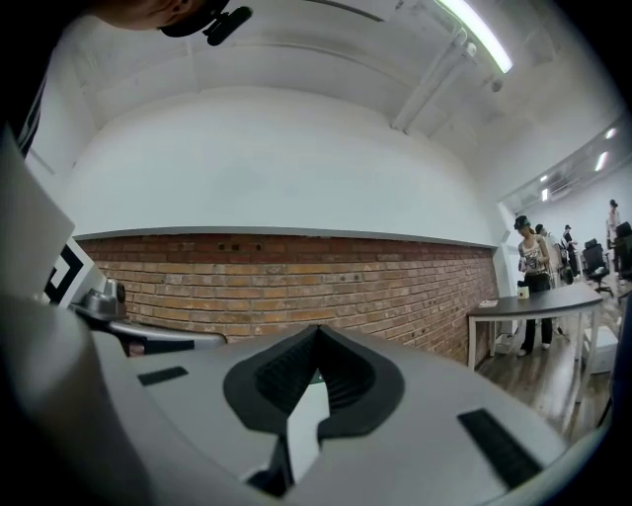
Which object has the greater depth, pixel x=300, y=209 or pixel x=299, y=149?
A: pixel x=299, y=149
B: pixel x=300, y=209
A
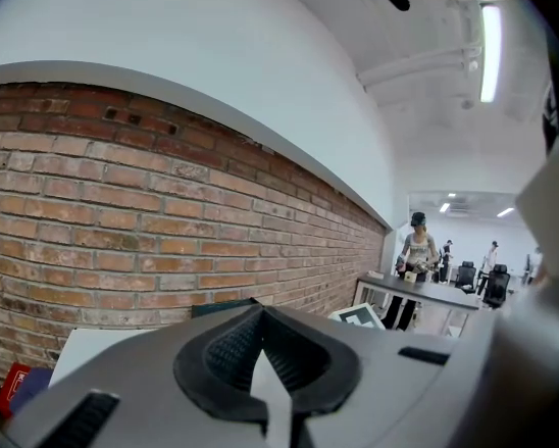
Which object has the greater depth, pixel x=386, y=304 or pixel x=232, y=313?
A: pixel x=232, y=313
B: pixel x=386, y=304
B
